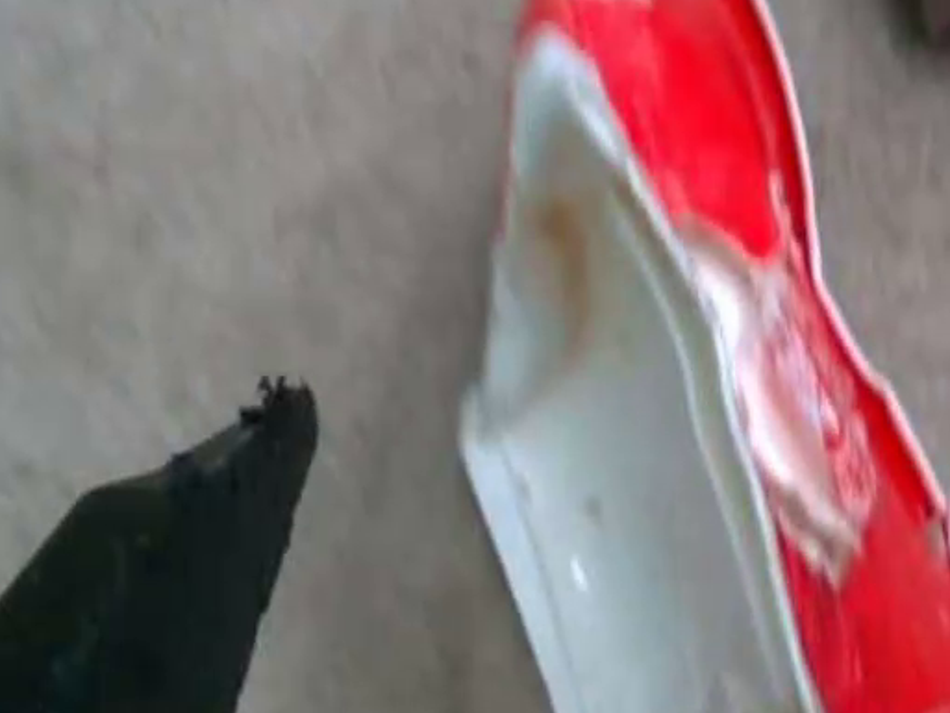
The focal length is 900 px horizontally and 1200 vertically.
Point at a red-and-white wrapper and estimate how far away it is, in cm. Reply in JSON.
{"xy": [769, 530], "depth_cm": 14.7}
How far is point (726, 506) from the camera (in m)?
0.15
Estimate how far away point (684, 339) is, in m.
0.15
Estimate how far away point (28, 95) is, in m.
0.22
